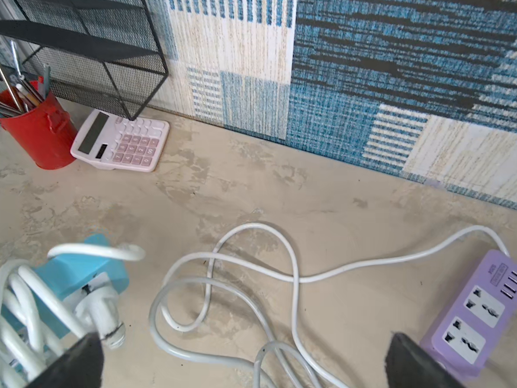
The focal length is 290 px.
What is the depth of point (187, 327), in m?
0.370
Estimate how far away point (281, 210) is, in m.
0.468
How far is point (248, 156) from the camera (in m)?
0.536
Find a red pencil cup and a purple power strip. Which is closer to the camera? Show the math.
Red pencil cup: at (44, 131), depth ~ 48.7 cm
Purple power strip: at (465, 333), depth ~ 32.6 cm
Compare the depths: 32.6 < 48.7
Closer to the camera: purple power strip
